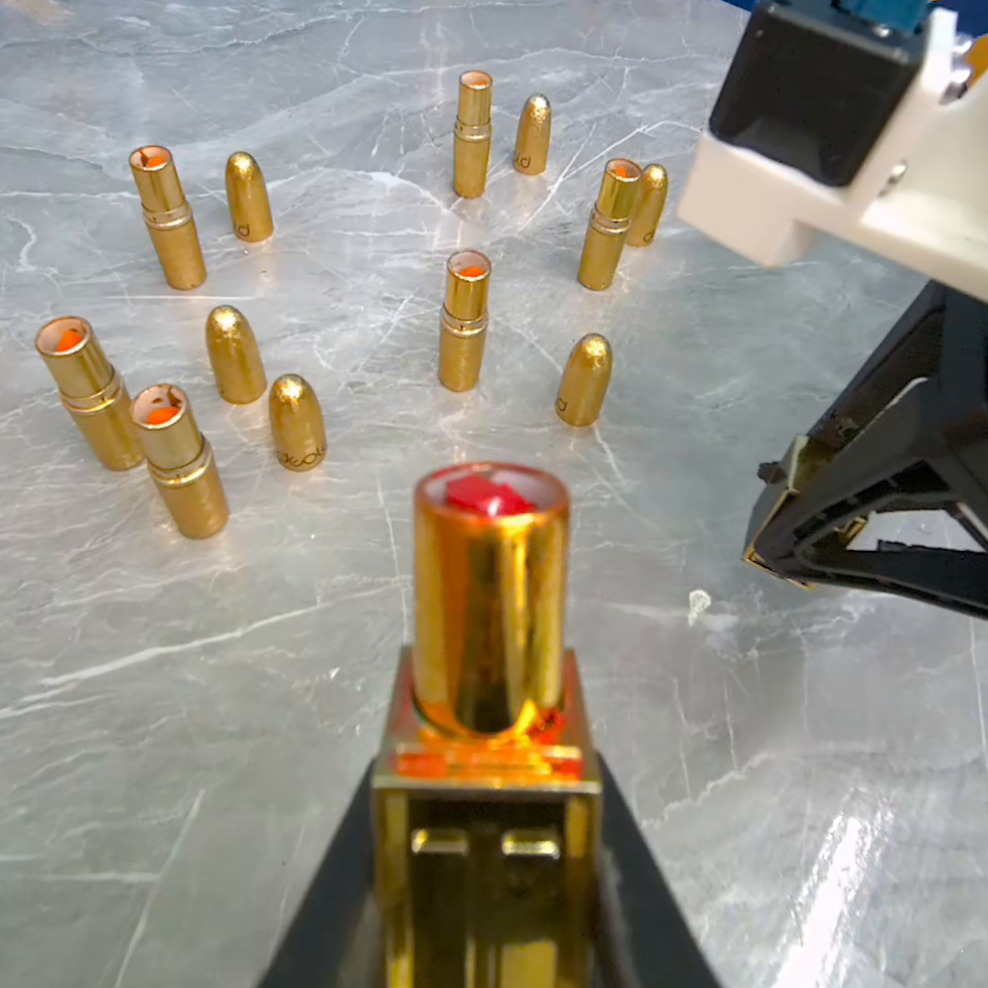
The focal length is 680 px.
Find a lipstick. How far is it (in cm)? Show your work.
Pixel: (488, 604)
Edge pixels: (383, 740), (590, 740)
Apparent size = 590 − 383 = 207 px
Physical size ≈ 2.2 cm
Depth = focal length × physical size ÷ apparent size = 680 × 2.2 ÷ 207 = 7.2 cm
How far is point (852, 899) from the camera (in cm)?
19.4
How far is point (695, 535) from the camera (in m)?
0.26
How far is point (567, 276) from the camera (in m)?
0.34
